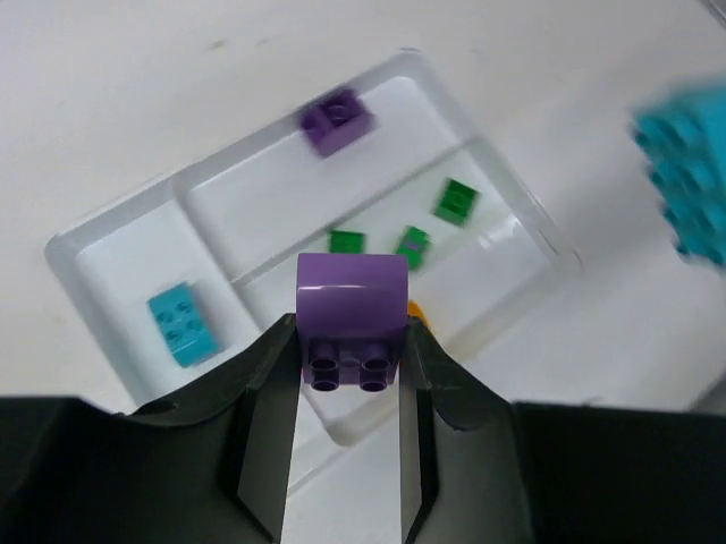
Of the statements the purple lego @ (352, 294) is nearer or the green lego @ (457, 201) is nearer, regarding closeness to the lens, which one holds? The purple lego is nearer.
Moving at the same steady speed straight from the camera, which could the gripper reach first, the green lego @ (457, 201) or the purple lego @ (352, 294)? The purple lego.
